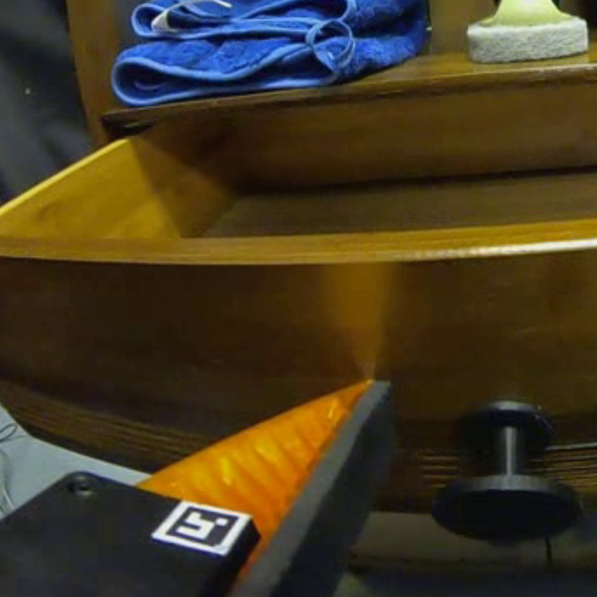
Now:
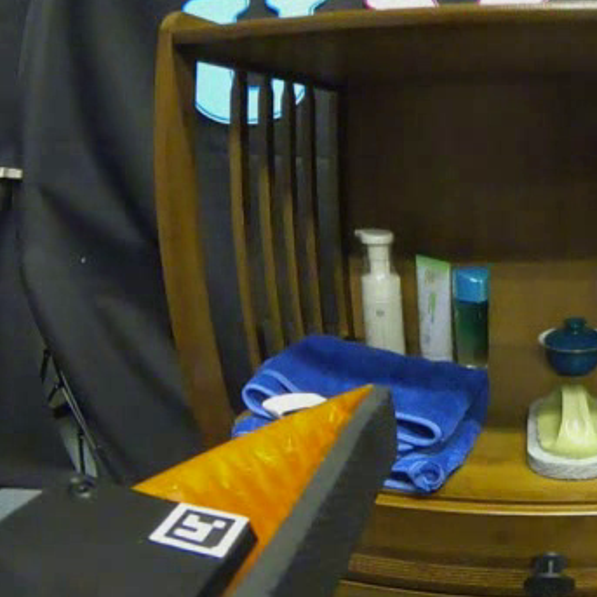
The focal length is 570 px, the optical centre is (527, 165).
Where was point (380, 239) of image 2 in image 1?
out of view
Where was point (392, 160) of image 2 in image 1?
out of view
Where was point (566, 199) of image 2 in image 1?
out of view
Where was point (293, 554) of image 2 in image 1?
on the gripper
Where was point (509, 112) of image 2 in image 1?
out of view
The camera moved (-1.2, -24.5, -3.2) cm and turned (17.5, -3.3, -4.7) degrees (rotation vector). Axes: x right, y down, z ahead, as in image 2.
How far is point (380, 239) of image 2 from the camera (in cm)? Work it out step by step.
Match in image 1: out of view, so can't triangulate
Depth ~ 58.8 cm
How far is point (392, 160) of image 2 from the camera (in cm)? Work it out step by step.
Match in image 1: out of view, so can't triangulate
Depth ~ 71.1 cm
